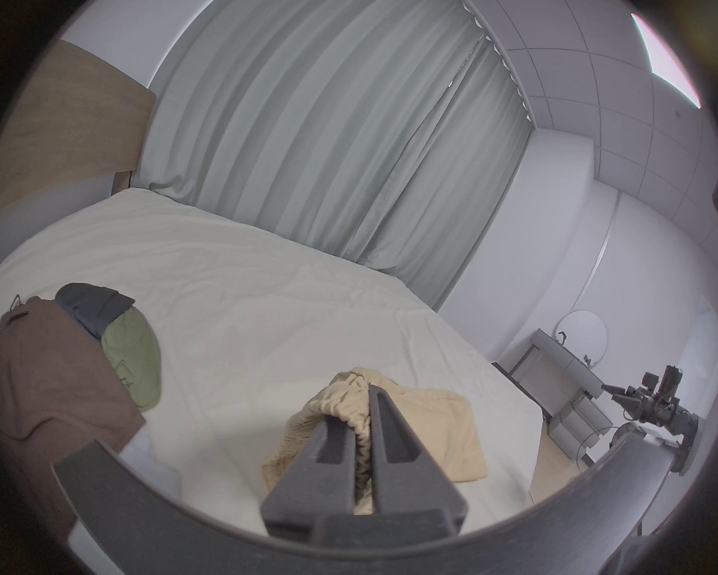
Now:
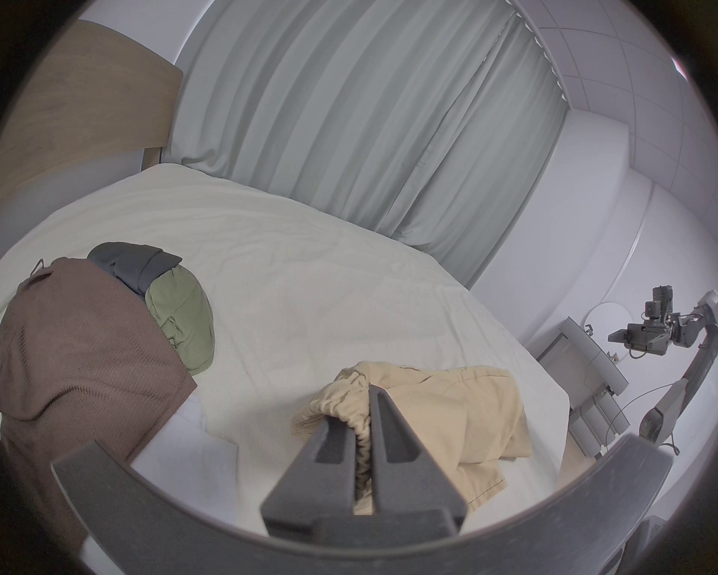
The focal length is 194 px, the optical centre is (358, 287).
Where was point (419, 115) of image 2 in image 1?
[383, 142]
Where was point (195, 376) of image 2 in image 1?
[144, 413]
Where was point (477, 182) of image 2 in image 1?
[441, 204]
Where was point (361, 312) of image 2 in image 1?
[308, 347]
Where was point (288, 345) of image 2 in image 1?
[228, 385]
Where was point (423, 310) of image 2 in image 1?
[378, 340]
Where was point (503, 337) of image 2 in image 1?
[467, 357]
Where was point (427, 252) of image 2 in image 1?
[394, 275]
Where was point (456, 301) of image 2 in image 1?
[418, 325]
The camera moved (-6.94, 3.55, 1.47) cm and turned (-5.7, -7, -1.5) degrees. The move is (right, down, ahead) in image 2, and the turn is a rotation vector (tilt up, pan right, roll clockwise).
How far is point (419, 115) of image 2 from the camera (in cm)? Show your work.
Match in image 1: (383, 142)
Lens distortion: too large to triangulate
Depth ≈ 90.8 cm
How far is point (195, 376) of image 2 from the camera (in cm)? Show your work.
Match in image 1: (144, 413)
Lens distortion: too large to triangulate
Depth ≈ 16.2 cm
